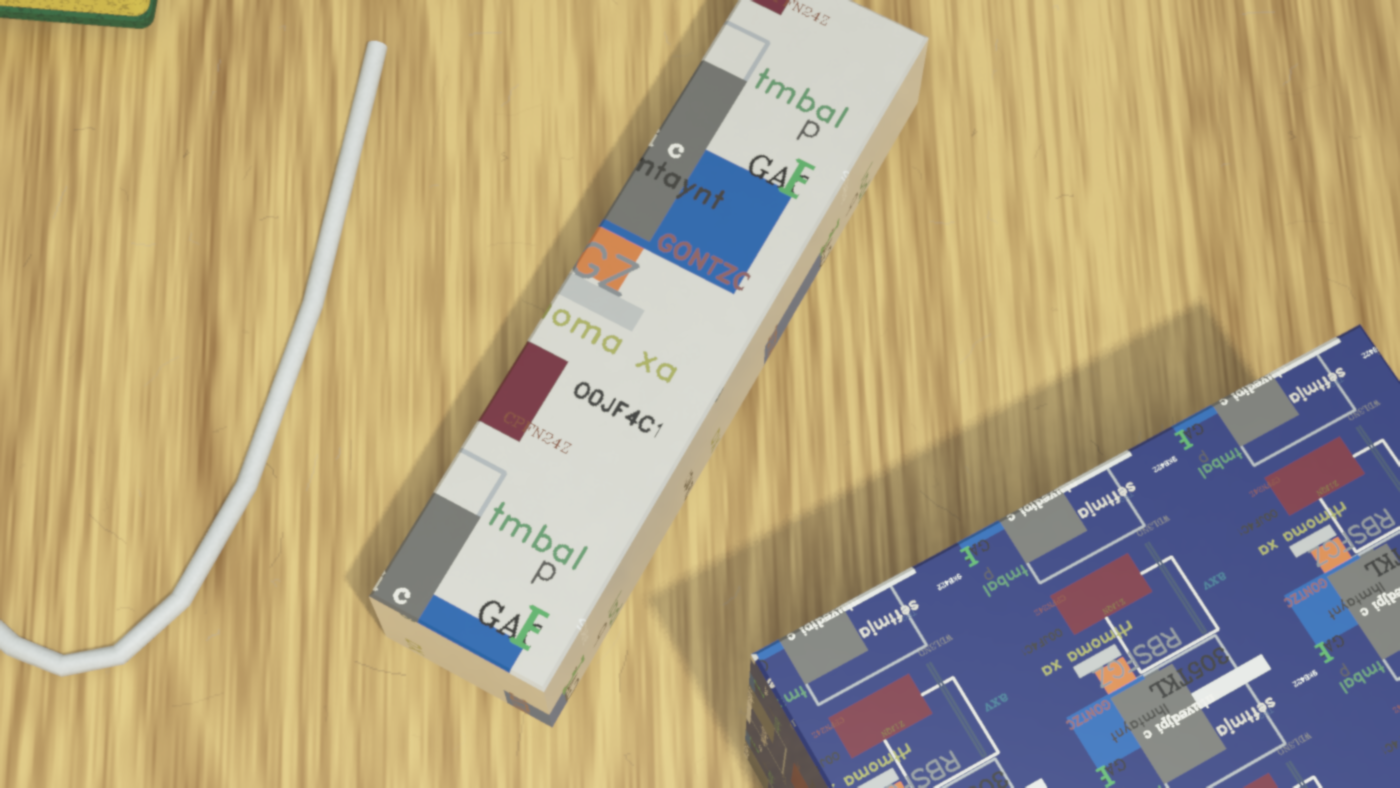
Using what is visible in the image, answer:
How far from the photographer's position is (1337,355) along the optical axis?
53.6 centimetres

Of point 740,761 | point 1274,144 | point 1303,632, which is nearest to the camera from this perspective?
point 1303,632

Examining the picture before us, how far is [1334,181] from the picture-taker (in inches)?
25.61

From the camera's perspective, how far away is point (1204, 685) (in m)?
0.512

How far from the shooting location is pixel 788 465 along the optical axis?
0.624m

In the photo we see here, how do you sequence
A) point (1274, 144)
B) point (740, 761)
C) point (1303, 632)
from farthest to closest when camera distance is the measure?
point (1274, 144) → point (740, 761) → point (1303, 632)

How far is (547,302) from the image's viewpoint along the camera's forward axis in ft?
2.097

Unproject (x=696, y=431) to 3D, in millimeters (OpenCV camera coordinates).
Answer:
(-1, 9, 590)

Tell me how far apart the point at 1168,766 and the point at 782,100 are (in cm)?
19.6

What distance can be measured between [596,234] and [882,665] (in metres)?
0.144

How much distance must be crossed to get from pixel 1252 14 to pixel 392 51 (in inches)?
8.72

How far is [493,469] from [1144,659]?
0.157 metres

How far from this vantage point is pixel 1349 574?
1.705 ft

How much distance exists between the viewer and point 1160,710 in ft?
1.673

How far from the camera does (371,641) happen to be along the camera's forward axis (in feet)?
1.998

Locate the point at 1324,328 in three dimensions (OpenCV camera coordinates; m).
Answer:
(0.154, -0.016, 0.637)

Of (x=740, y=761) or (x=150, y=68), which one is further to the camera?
(x=150, y=68)

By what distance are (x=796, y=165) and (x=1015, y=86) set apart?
0.257 ft

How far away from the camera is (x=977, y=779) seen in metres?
0.505

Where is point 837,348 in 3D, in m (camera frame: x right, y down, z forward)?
(0.034, -0.011, 0.635)

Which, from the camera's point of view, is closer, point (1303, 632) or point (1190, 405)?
point (1303, 632)

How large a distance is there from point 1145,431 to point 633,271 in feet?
0.431
